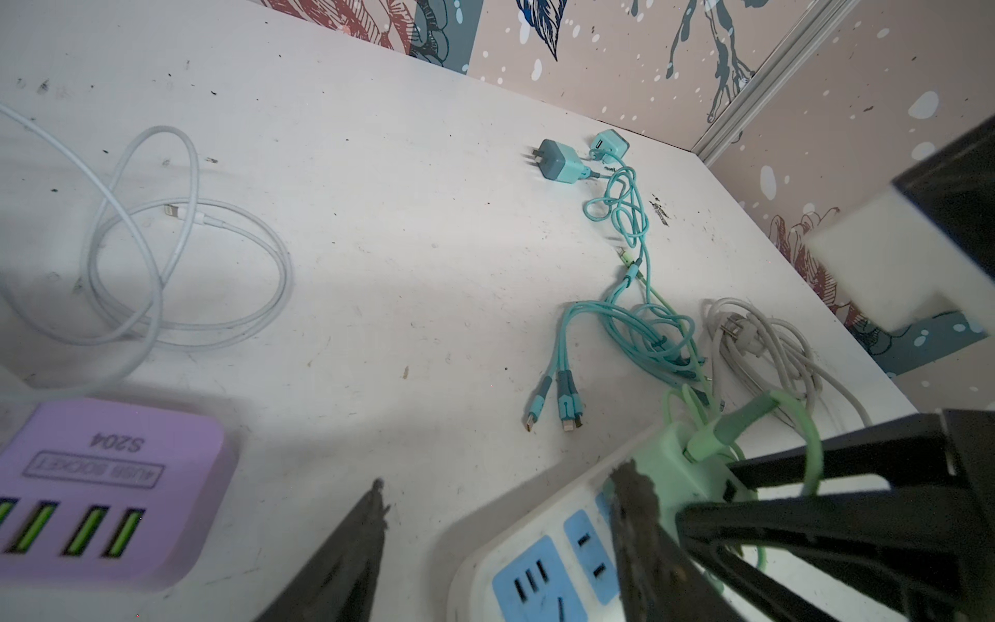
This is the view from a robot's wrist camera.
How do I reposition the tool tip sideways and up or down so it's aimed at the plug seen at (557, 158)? 77 mm right, 47 mm up
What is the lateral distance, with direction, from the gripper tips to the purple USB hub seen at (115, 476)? 124 mm left
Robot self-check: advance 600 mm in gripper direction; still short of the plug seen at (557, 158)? no
